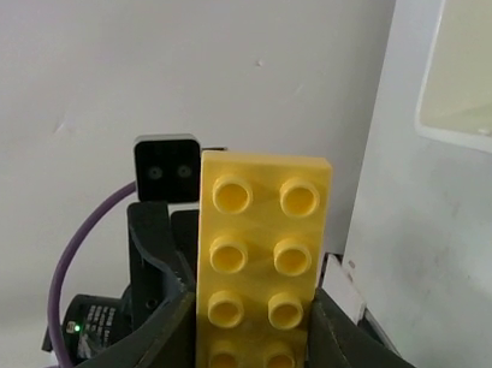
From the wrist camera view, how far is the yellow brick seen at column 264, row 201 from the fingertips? About 4.1 centimetres from the yellow brick seen at column 264, row 201.
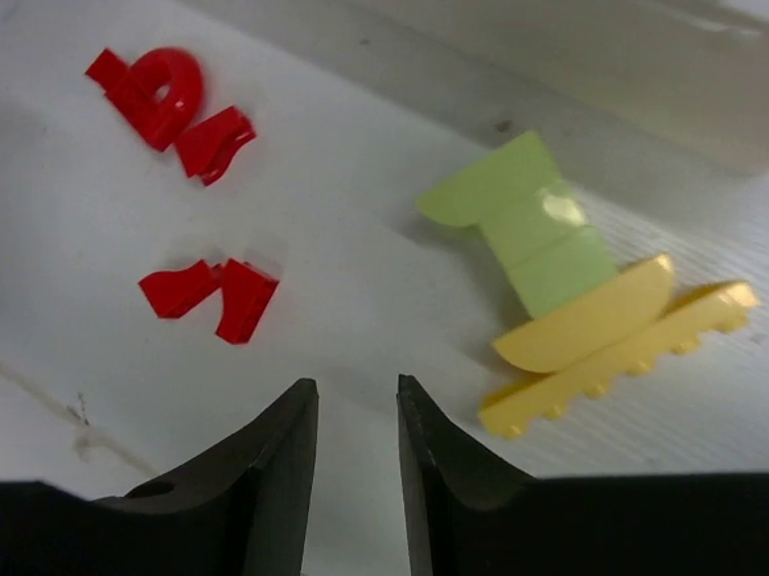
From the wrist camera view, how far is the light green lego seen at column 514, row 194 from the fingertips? About 8.5 centimetres from the light green lego seen at column 514, row 194.
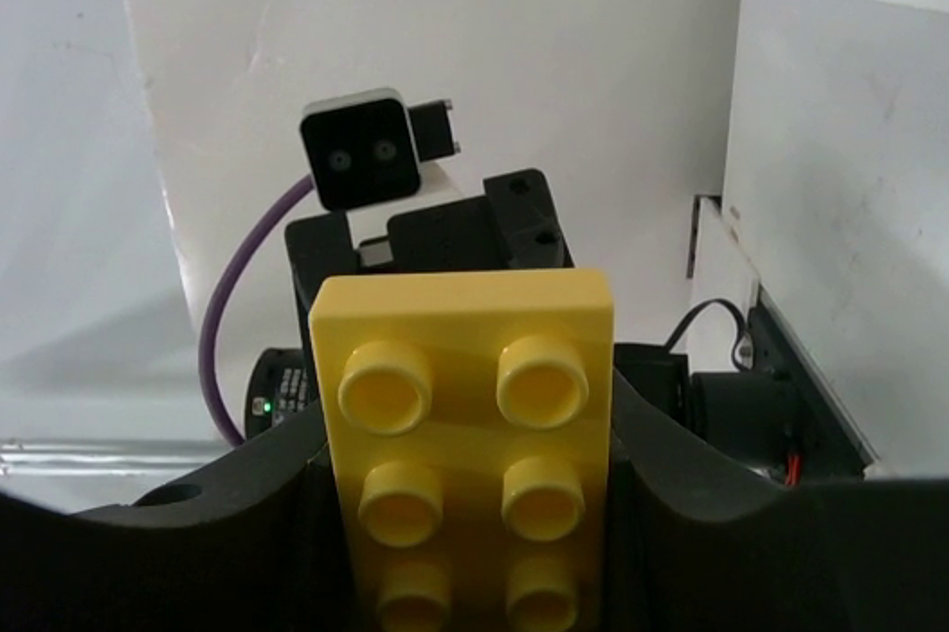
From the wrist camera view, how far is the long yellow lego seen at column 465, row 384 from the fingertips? About 7.4 centimetres from the long yellow lego seen at column 465, row 384.
